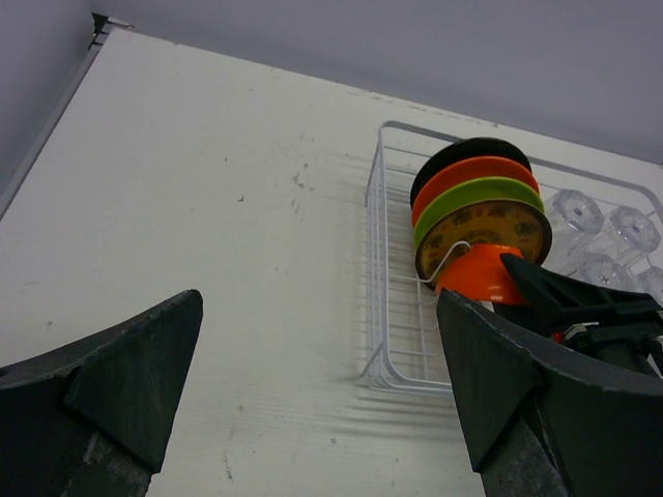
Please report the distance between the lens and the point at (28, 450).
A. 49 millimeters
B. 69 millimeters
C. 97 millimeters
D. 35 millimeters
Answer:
B. 69 millimeters
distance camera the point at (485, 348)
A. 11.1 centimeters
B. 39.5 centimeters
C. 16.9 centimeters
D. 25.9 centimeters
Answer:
A. 11.1 centimeters
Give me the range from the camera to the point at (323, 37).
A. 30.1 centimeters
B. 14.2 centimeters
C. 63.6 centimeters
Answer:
C. 63.6 centimeters
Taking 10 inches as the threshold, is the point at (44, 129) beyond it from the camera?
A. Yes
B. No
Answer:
A. Yes
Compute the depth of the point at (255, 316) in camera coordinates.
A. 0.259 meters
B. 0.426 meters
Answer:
B. 0.426 meters
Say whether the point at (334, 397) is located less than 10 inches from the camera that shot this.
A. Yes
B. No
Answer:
B. No
